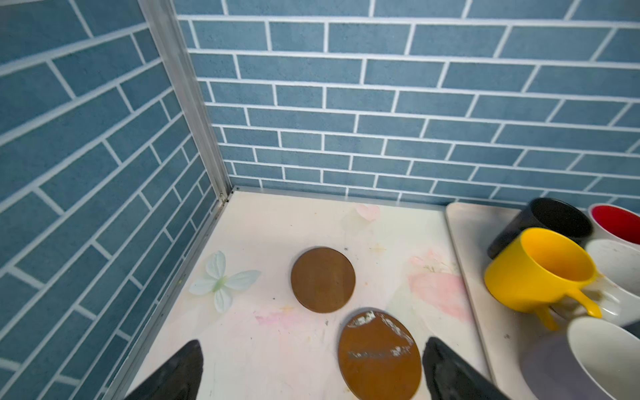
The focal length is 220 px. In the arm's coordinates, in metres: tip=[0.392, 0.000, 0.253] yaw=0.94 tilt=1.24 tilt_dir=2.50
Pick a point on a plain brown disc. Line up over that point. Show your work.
Plain brown disc: pixel (323, 275)
Going straight down, the gripper lands: below the picture
Error right in the picture ≈ 0.029 m
Error up in the picture ≈ 0.172 m
Picture right, in the arm's axes = (cos(yaw), sin(yaw)) = (cos(0.94), sin(0.94)) = (0.590, 0.808)
Picture up, in the arm's axes = (-sin(yaw), cos(yaw)) = (-0.808, 0.590)
Move = error right × picture right + error up × picture up = 0.029 × (0.590, 0.808) + 0.172 × (-0.808, 0.590) = (-0.122, 0.125) m
New position = tip + move = (0.392, 0.000) + (-0.122, 0.125) = (0.270, 0.125) m
Distance to move = √((-0.122)² + 0.125²) = 0.175 m
Lined up to begin with (within 0.02 m)? 0.175 ≥ 0.02, so no
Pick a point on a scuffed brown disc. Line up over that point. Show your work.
Scuffed brown disc: pixel (378, 356)
Going straight down, the gripper lands: below the picture
Error right in the picture ≈ 0.099 m
Error up in the picture ≈ 0.058 m
Picture right, in the arm's axes = (cos(yaw), sin(yaw)) = (cos(0.94), sin(0.94)) = (0.590, 0.808)
Picture up, in the arm's axes = (-sin(yaw), cos(yaw)) = (-0.808, 0.590)
Move = error right × picture right + error up × picture up = 0.099 × (0.590, 0.808) + 0.058 × (-0.808, 0.590) = (0.012, 0.114) m
New position = tip + move = (0.392, 0.000) + (0.012, 0.114) = (0.404, 0.114) m
Distance to move = √(0.012² + 0.114²) = 0.115 m
Lined up to begin with (within 0.02 m)? 0.115 ≥ 0.02, so no
